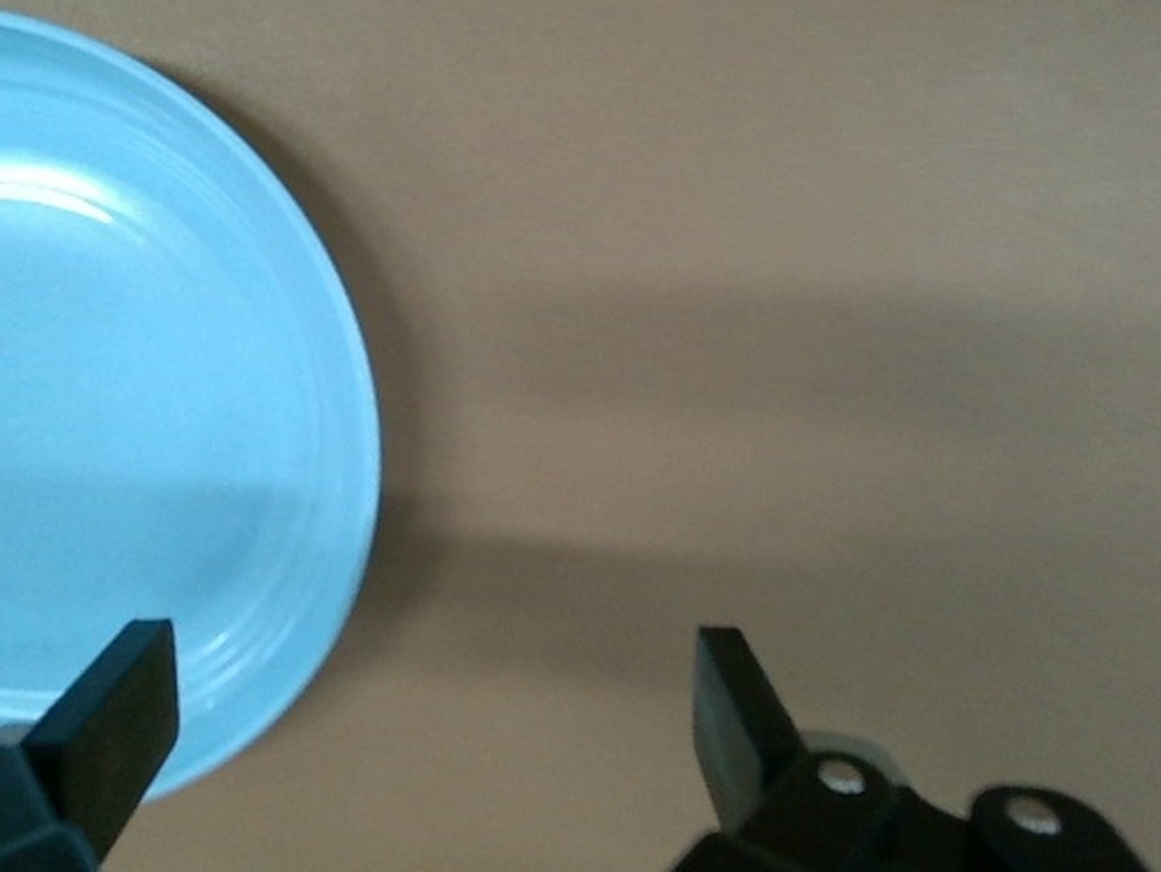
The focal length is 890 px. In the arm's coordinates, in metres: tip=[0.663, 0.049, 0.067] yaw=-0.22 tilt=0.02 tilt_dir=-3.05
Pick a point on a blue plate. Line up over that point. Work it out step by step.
Blue plate: at (70, 389)
Where the gripper would land: (464, 518)
Error right in the picture ≈ -0.099 m
Error up in the picture ≈ 0.036 m
Picture right, in the arm's axes = (cos(yaw), sin(yaw)) = (cos(-0.22), sin(-0.22)) = (0.976, -0.218)
Picture up, in the arm's axes = (-sin(yaw), cos(yaw)) = (0.218, 0.976)
Move = error right × picture right + error up × picture up = -0.099 × (0.976, -0.218) + 0.036 × (0.218, 0.976) = (-0.089, 0.057) m
New position = tip + move = (0.663, 0.049) + (-0.089, 0.057) = (0.574, 0.106) m
Distance to move = √((-0.089)² + 0.057²) = 0.106 m
Lined up before moving (within 0.02 m)? 0.106 ≥ 0.02, so no
